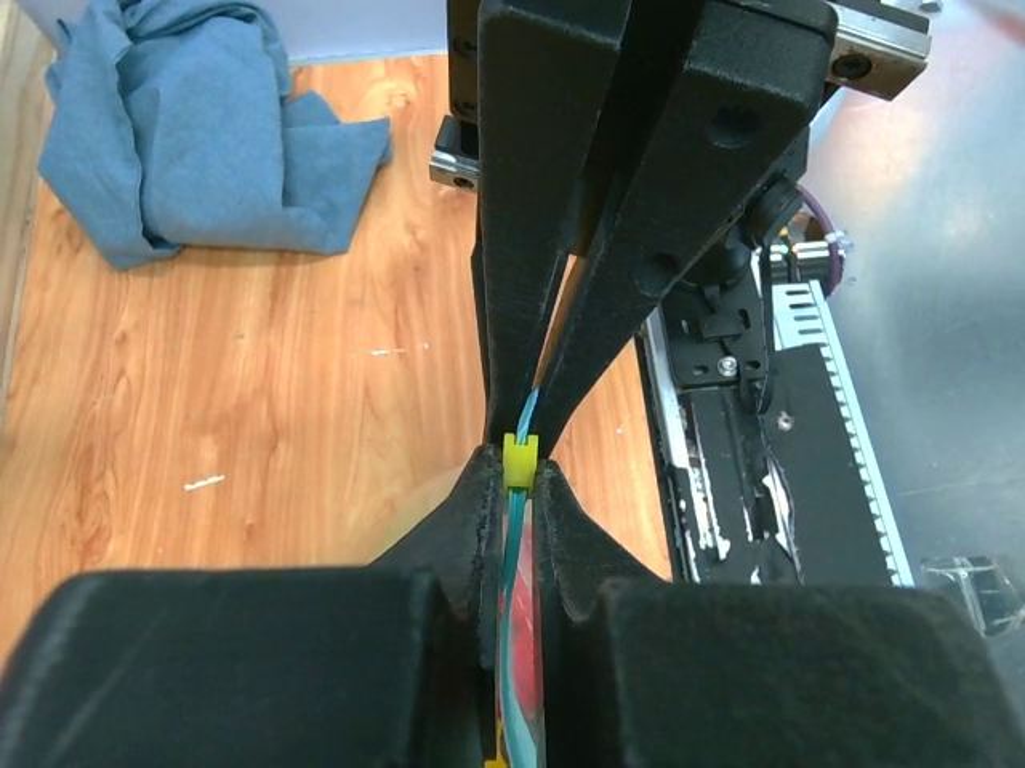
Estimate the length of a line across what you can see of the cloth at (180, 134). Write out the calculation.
Physical size ≈ 23.5 cm
Endpoints: (48, 134), (388, 134)
Apparent size = 388 - 48 = 340 px
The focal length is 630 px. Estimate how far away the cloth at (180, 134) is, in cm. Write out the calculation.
Depth = focal length * physical size / apparent size = 630 * 23.5 / 340 = 43.5 cm
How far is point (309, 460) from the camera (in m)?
0.410
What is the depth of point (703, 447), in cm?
40.5
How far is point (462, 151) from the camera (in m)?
0.171
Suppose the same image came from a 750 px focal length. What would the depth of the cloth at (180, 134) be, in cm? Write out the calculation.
Depth = focal length * physical size / apparent size = 750 * 23.5 / 340 = 51.8 cm
